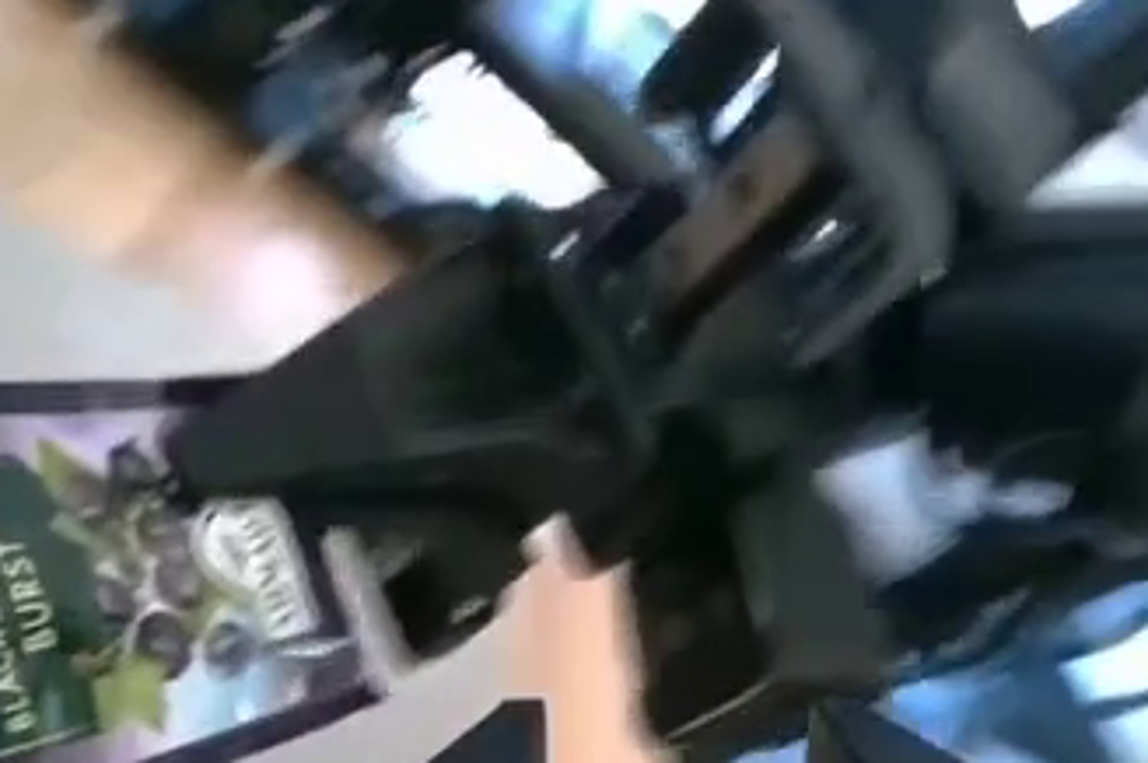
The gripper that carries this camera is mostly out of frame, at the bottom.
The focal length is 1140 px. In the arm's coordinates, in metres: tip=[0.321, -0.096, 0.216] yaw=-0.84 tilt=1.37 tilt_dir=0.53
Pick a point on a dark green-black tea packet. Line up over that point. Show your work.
Dark green-black tea packet: pixel (75, 624)
Where the gripper would land: below the image
Error right in the image ~ -0.039 m
Error up in the image ~ 0.050 m
Image right, in the arm's axes = (cos(yaw), sin(yaw)) = (cos(-0.84), sin(-0.84)) = (0.667, -0.745)
Image up, in the arm's axes = (-sin(yaw), cos(yaw)) = (0.745, 0.667)
Move = error right * image right + error up * image up = -0.039 * (0.667, -0.745) + 0.050 * (0.745, 0.667) = (0.011, 0.062) m
Target = tip + move = (0.321, -0.096) + (0.011, 0.062) = (0.332, -0.034) m
Distance to move = sqrt(0.011**2 + 0.062**2) = 0.063 m
Lined up before moving (within 0.02 m)? 0.063 >= 0.02, so no
